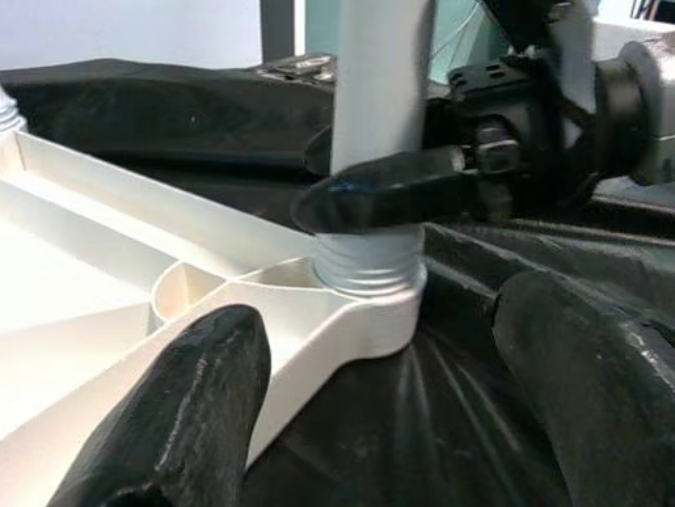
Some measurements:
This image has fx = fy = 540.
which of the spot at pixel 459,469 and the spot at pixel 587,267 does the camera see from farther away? The spot at pixel 587,267.
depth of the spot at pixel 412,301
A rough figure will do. Around 9 in.
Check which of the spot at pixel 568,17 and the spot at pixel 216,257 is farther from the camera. The spot at pixel 216,257.
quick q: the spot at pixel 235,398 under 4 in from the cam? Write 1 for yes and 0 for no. 1
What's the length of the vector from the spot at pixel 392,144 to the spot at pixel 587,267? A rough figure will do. Around 7 in.
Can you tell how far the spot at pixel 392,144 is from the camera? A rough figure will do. Around 8 in.
